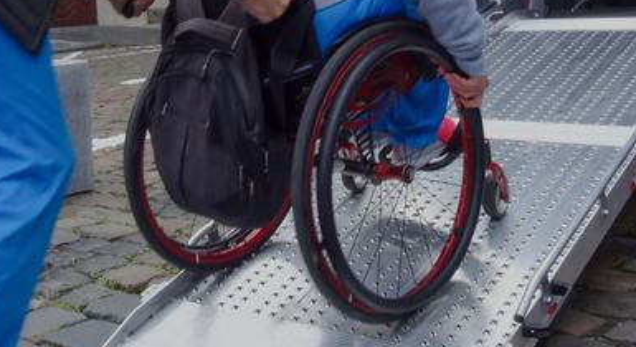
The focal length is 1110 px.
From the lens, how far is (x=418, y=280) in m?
3.10

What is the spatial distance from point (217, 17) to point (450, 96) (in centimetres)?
81

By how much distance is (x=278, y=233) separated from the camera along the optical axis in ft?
11.6

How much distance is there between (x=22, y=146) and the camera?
84.3 inches

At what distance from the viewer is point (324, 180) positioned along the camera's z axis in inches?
98.4

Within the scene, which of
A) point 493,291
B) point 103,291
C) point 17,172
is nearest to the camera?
point 17,172

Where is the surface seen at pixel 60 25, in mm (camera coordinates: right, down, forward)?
(-4014, -2302, 17288)

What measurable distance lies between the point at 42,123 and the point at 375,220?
1.51 m

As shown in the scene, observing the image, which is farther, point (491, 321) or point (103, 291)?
point (103, 291)

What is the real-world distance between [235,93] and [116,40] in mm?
12622

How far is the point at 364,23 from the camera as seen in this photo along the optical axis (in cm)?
271

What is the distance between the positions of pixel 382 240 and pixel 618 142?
926 mm

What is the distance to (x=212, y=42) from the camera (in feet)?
8.42

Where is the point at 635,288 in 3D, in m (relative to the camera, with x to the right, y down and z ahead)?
(1.03, 0.37, 3.60)

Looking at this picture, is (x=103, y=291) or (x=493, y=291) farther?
(x=103, y=291)

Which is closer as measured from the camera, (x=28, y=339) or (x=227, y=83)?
(x=227, y=83)

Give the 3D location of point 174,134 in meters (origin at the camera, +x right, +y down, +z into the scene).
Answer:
(-0.34, -0.09, 2.61)

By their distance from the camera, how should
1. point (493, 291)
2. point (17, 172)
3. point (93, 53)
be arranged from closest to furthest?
point (17, 172) → point (493, 291) → point (93, 53)

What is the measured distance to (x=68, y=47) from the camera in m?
14.0

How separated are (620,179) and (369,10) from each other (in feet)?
3.75

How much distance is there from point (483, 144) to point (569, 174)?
2.06 ft

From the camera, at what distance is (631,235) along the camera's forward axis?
418 centimetres

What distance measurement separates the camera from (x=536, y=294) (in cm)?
283
